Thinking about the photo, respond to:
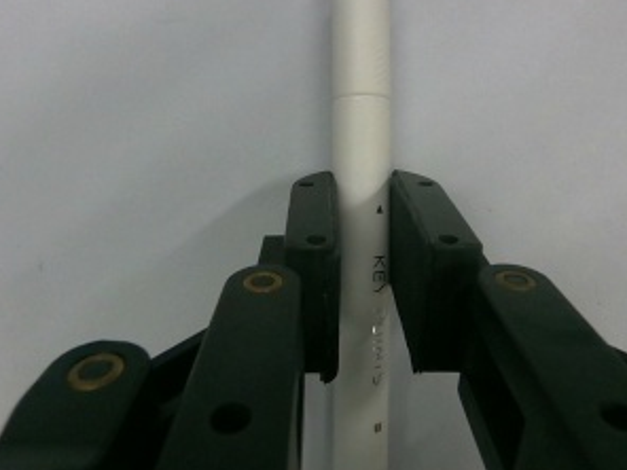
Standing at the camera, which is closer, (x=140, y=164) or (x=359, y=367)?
(x=359, y=367)

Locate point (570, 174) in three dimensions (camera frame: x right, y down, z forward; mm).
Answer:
(63, -15, 110)

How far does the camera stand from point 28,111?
0.121 m

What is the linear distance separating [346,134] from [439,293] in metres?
0.039

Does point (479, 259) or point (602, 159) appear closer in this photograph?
point (479, 259)

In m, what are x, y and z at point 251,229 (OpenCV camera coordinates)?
(-0.016, -0.001, 0.118)

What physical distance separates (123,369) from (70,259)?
73 millimetres

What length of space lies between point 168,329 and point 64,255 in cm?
3.4

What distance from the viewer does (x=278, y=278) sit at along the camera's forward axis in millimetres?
73

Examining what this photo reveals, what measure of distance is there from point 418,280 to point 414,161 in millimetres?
43

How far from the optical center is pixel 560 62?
10.9 cm

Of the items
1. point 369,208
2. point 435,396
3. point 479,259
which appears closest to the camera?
point 479,259

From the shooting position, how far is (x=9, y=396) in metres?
0.126

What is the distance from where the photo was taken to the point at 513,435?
0.062 metres

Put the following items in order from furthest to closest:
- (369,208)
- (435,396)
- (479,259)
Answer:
(435,396) → (369,208) → (479,259)

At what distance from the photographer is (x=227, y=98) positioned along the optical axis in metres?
0.117

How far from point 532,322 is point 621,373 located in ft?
0.040

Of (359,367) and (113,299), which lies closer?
(359,367)

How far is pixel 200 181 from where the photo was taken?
11.8 cm

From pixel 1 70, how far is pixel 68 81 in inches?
0.72

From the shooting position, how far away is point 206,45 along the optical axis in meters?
0.116

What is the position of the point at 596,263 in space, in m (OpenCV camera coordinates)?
(0.070, 0.007, 0.111)

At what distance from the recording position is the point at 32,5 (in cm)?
11.9
